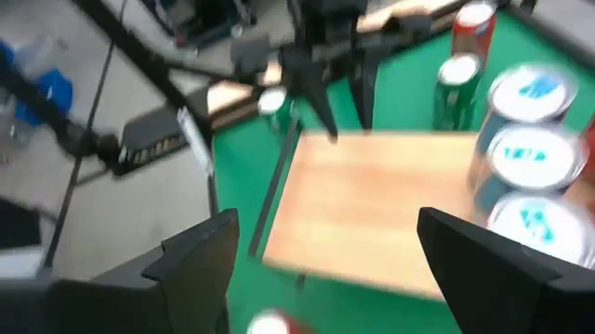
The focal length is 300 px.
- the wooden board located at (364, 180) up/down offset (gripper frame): 9.4 cm down
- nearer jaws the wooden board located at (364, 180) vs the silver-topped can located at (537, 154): the silver-topped can
